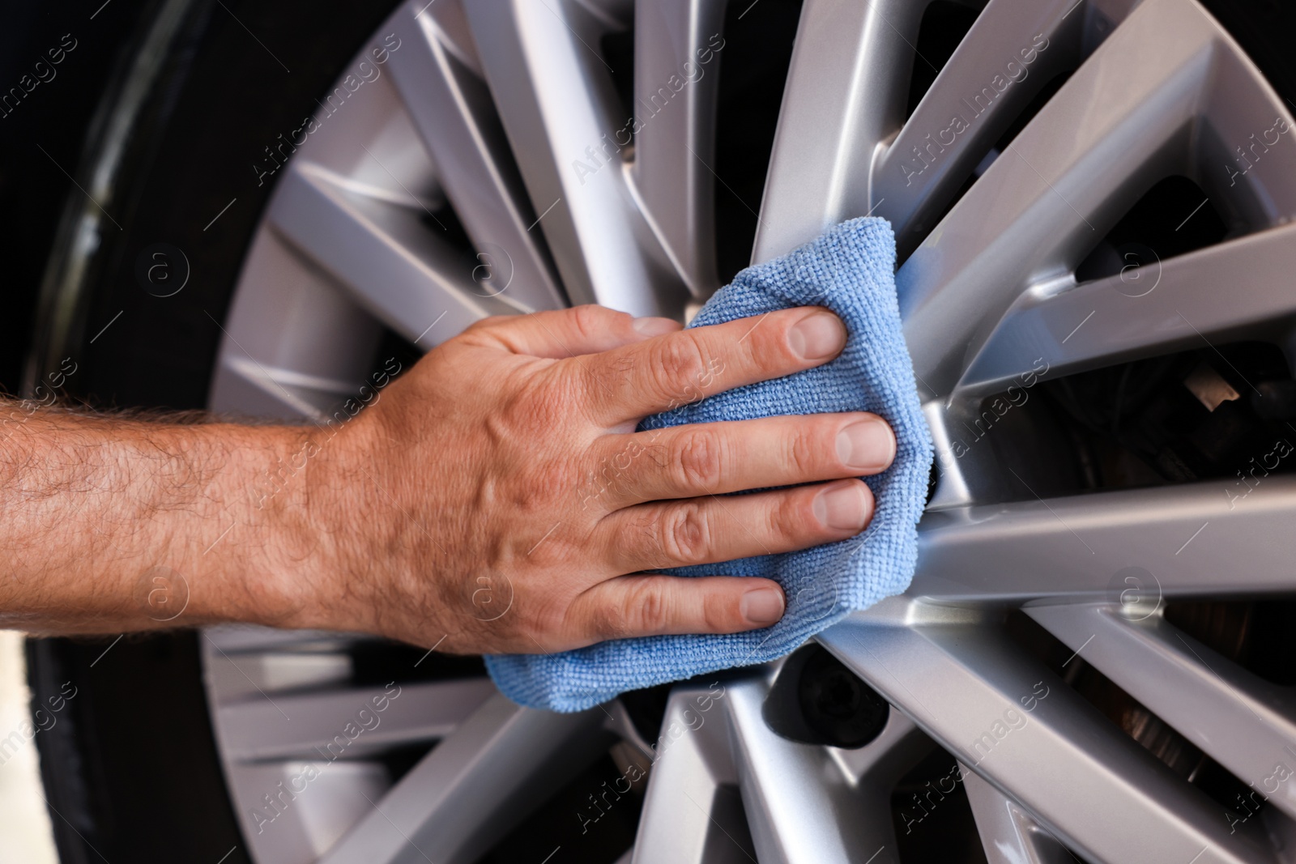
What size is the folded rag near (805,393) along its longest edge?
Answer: Based on the photo, the length of the folded rag near (805,393) is estimated at 6.9 in.
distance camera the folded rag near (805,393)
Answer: The camera sees the folded rag near (805,393) at a depth of 15.5 in.
